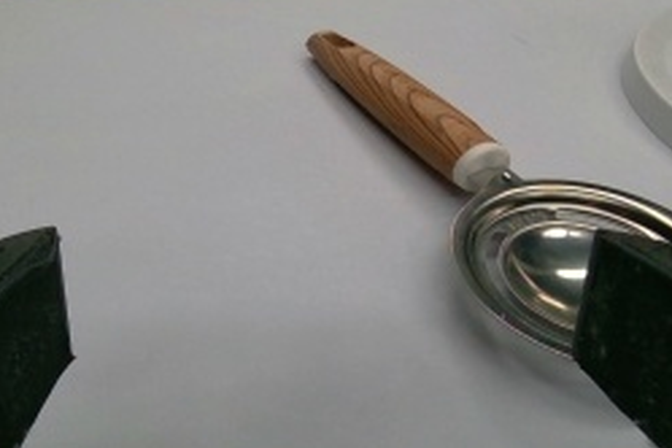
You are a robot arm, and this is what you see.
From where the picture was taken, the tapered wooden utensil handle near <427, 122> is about 20 cm away.
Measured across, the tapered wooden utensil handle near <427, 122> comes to 2 cm.
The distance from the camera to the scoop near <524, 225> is 17 cm.
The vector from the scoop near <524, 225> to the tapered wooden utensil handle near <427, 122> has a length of 5 cm.
